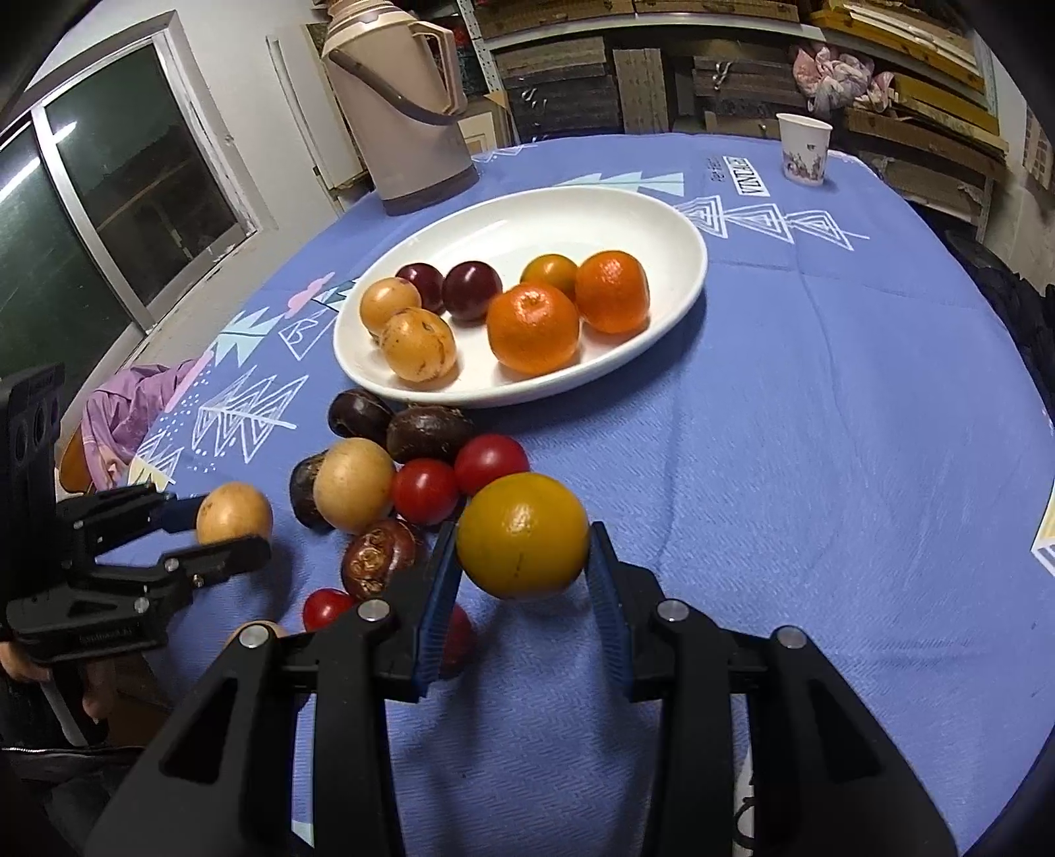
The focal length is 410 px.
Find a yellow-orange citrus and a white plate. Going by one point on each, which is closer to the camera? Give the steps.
Yellow-orange citrus: pixel (523, 534), depth ≈ 9.8 cm
White plate: pixel (686, 264), depth ≈ 21.9 cm
Comparison: 9.8 < 21.9
Closer to the camera: yellow-orange citrus
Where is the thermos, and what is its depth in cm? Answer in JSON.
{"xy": [403, 99], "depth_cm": 37.0}
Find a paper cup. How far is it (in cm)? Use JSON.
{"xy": [803, 149], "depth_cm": 29.2}
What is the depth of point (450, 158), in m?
0.479
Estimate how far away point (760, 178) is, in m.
0.346
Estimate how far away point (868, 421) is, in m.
0.148
